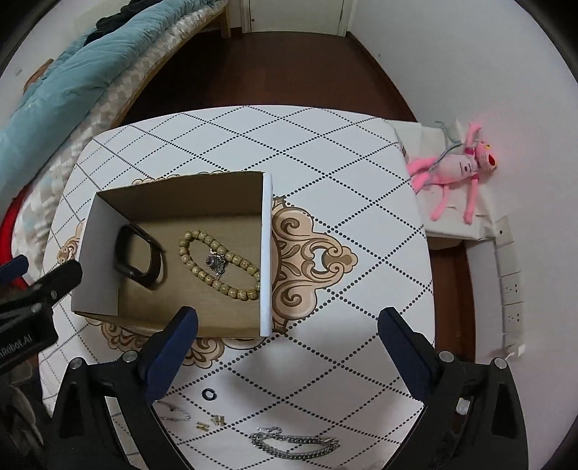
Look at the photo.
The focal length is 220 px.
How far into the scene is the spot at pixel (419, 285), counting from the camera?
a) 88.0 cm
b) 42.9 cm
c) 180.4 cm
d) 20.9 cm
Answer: d)
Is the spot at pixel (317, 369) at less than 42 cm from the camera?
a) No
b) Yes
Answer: b)
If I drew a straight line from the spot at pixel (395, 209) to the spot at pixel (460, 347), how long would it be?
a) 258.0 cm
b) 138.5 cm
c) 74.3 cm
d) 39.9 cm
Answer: c)
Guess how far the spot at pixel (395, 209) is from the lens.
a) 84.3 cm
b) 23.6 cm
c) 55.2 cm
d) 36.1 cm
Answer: b)
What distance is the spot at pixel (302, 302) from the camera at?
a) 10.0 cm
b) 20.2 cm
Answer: b)
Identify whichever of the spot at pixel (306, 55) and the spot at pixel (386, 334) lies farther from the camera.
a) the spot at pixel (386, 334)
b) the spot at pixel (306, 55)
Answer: b)
